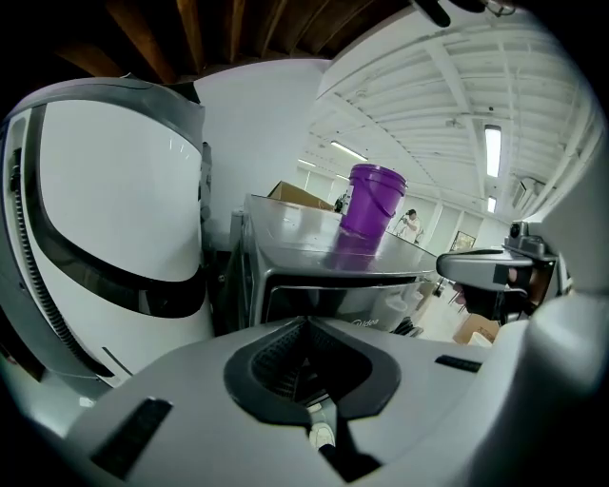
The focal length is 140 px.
Can you see whether point (307, 252) or point (287, 124) is farther from the camera? Use a full sentence.
Comparing how far point (307, 252) and point (287, 124) are from the camera, the farther is point (287, 124).
How far is point (295, 256) from me, looking through this camera? Use a full sentence.
Point (295, 256) appears at a camera distance of 13.2 cm.
What depth does the camera see point (280, 246) at? Use a full sentence.
In this image, the depth of point (280, 246) is roughly 14.0 cm.
Where along the depth axis is point (326, 120), counting from the camera? Use a full sentence.
The distance between the camera and point (326, 120) comes out to 249.7 cm.
I'd like the distance from the camera to point (265, 283). Use a full sentence.
The estimated depth of point (265, 283) from the camera is 10.7 cm.
Range to point (298, 243)? Use a full sentence.
Point (298, 243) sits 15.6 cm from the camera.
How far does point (298, 243) sit from point (307, 252)? Use a full sentence.
In the real scene, point (307, 252) and point (298, 243) are separated by 1.8 cm, point to point.
